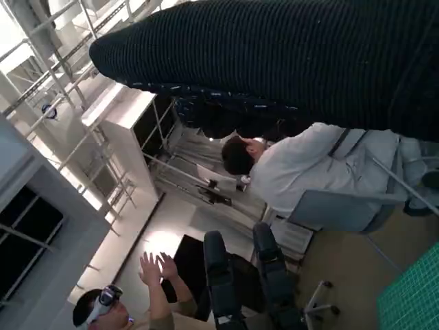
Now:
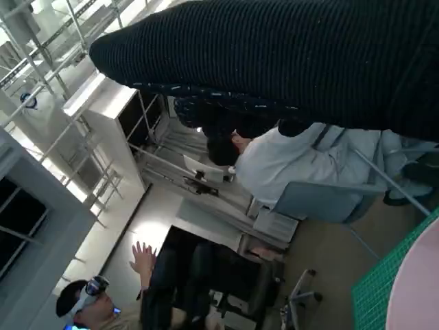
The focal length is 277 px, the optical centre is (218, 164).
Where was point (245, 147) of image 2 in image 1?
[260, 156]
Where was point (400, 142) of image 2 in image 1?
[420, 150]
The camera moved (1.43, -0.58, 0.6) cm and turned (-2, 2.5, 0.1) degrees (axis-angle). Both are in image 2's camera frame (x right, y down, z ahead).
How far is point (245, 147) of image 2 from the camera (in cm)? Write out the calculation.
In image 1: (260, 156)
Lens distortion: small
With the camera's turn undone = (260, 156) rotated by (2, -2.5, -0.1) degrees = (248, 146)
Disparity in x = 248 − 245 = 3 px, too small to triangulate
Depth by eye ≈ 123.1 cm
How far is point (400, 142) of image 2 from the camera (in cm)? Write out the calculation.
In image 1: (420, 150)
Lens distortion: small
With the camera's turn undone = (420, 150) rotated by (2, -2.5, -0.1) degrees = (402, 141)
Disparity in x = 402 − 400 = 2 px, too small to triangulate
Depth by eye ≈ 110.1 cm
